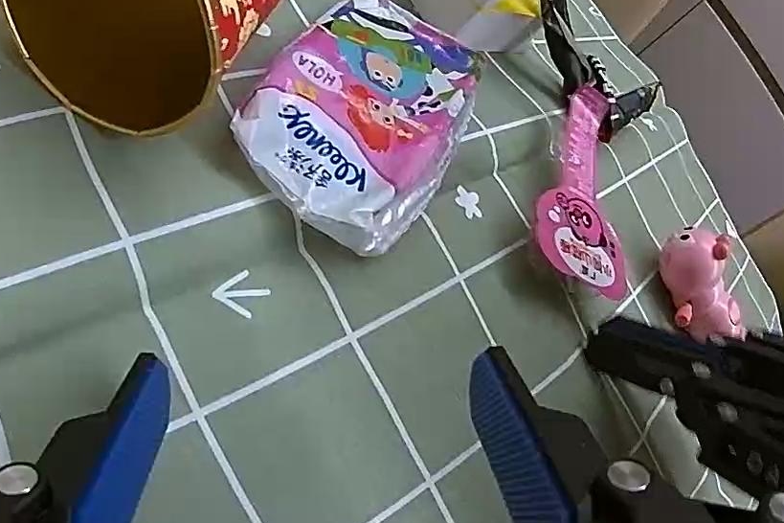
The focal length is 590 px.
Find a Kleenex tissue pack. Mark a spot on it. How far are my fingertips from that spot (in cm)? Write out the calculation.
Where the fingertips would meet: at (315, 374), depth ≈ 13.1 cm
Kleenex tissue pack: at (371, 127), depth ≈ 18.8 cm
Ahead = object depth - fingertip depth = 18.8 - 13.1 = 5.7 cm
Right of the fingertips ≈ 1.8 cm
Down from the fingertips ≈ -6.5 cm
Total distance = √(ahead² + right² + down²) = √(5.7² + 1.8² + (-6.5)²) = 8.8 cm
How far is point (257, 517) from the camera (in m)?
0.130
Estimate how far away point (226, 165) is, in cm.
17.1
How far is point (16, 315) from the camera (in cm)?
12.4
